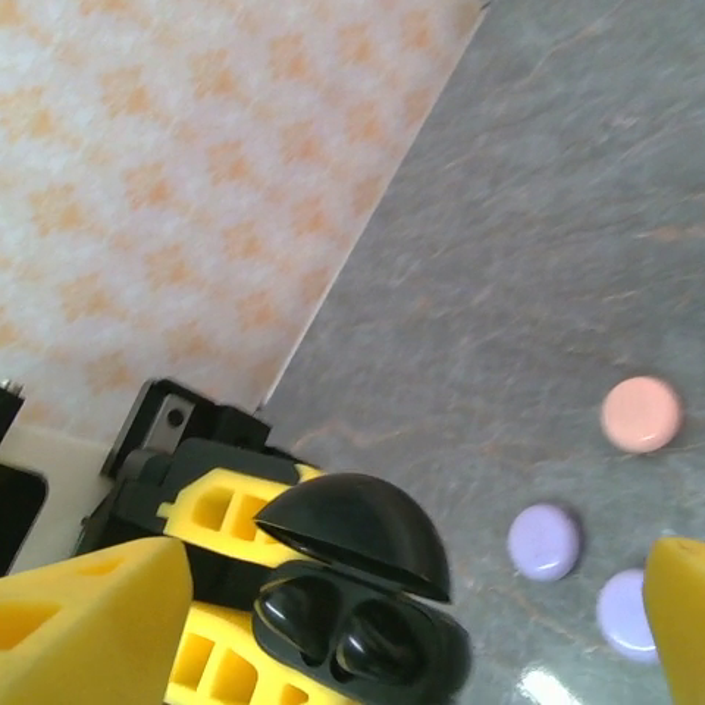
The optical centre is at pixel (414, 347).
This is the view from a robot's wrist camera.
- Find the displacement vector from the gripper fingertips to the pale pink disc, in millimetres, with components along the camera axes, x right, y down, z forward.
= (143, 5, 268)
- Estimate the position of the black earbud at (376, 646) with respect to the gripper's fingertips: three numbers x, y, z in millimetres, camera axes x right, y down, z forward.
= (-7, 21, 13)
